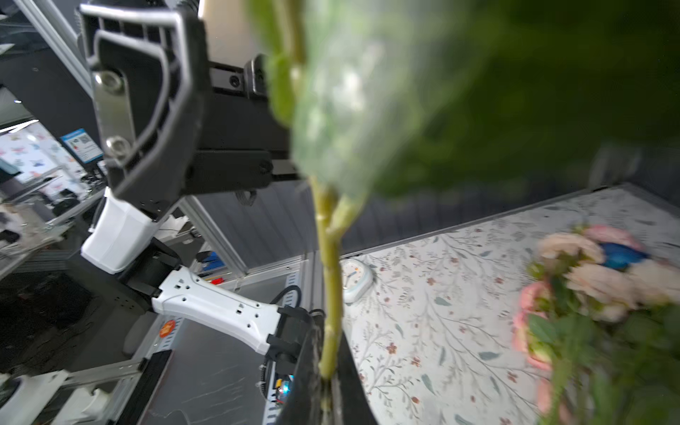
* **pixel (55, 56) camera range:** 53 cm
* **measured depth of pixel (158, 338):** 68 cm
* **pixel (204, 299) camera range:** 39 cm
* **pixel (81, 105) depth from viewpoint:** 56 cm
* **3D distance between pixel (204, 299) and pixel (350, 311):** 31 cm
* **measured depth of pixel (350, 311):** 54 cm
